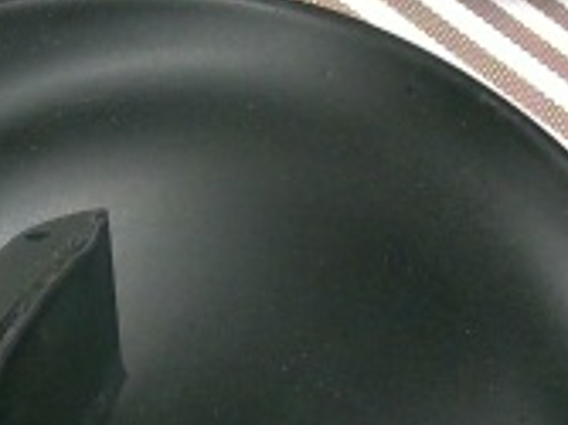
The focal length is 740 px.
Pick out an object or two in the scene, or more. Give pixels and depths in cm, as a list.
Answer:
- big black plate (352, 311): 15.9 cm

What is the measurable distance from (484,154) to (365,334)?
0.169 feet

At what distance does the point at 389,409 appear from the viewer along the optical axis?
151 mm

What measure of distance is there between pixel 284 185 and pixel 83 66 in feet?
0.164

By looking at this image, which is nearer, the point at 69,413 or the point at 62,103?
the point at 69,413

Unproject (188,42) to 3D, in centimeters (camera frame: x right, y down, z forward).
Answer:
(-2.1, -3.8, 16.4)

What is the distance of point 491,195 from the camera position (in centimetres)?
17.0

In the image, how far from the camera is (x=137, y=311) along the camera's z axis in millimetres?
146

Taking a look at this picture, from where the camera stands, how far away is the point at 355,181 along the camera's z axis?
0.559ft

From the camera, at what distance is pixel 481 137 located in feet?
0.563

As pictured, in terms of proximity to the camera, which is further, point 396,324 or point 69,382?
point 396,324

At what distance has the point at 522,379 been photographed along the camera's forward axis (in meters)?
0.160

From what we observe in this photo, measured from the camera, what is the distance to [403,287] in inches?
6.47

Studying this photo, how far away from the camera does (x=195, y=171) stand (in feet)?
0.530

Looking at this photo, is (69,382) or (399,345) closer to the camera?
(69,382)

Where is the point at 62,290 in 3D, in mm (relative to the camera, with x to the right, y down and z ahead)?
(-24, 9, 81)

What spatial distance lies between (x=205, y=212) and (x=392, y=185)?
44 millimetres
